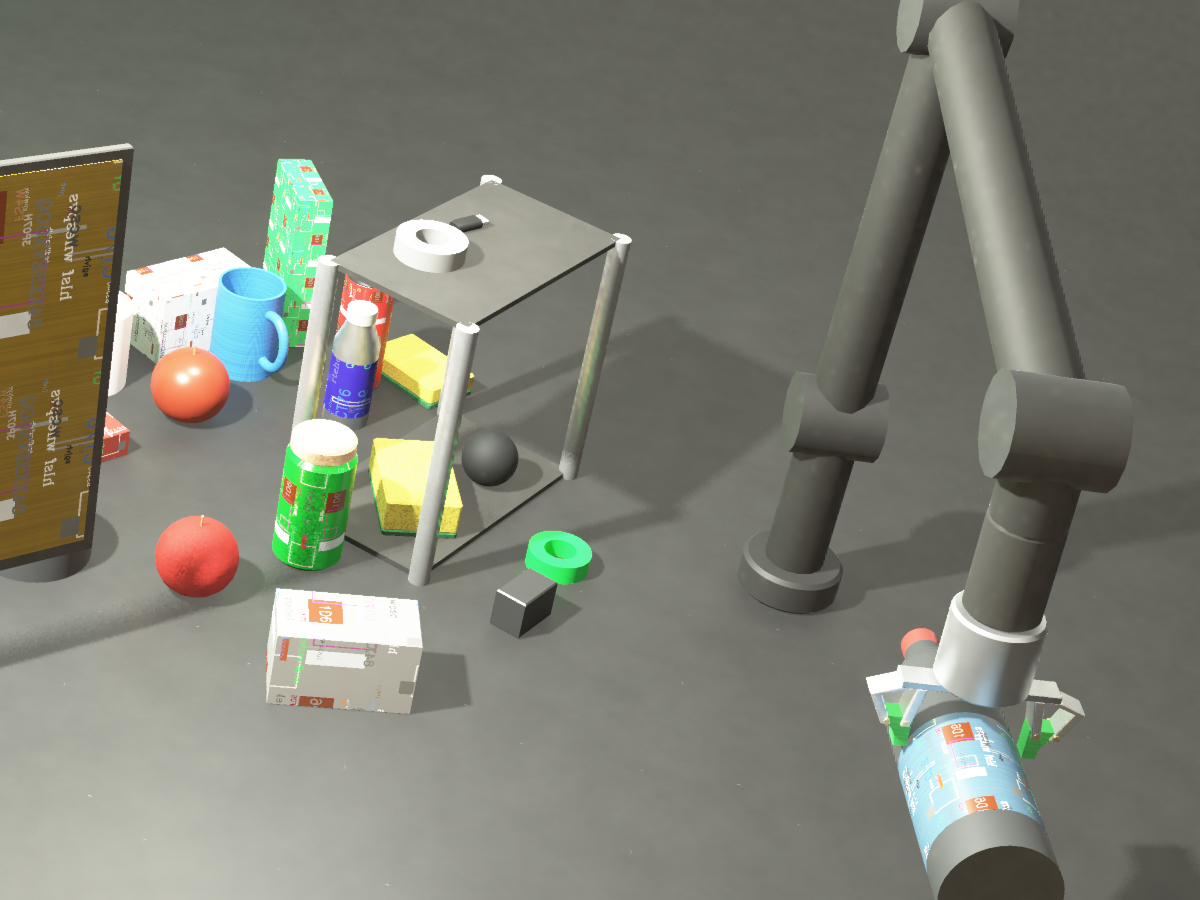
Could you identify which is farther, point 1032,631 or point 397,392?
point 397,392

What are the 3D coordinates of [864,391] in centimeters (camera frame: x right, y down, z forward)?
(24.4, -5.4, 218.4)

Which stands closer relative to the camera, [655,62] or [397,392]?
[397,392]

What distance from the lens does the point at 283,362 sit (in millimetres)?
2418

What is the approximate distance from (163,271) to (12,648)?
56.7 centimetres

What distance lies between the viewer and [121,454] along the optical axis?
2289 millimetres

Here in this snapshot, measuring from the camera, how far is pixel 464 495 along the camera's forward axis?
2.34 meters

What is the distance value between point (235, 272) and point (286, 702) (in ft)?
1.96

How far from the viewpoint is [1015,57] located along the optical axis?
3.74 m

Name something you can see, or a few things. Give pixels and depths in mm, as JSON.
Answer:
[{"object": "block", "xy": [523, 602], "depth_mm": 2150}, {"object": "sponge", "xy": [406, 487], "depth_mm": 2261}]

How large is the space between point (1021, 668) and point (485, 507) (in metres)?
0.78

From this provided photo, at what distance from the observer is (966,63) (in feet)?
6.25

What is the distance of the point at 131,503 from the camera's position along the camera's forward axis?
222.8 cm

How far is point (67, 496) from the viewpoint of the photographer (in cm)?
193.1

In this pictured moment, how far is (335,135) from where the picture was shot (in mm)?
2998

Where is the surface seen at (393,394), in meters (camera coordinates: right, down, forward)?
(-0.217, -0.058, 2.490)

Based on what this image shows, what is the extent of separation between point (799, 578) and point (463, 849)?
51.8 cm

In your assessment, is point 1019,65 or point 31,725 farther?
point 1019,65
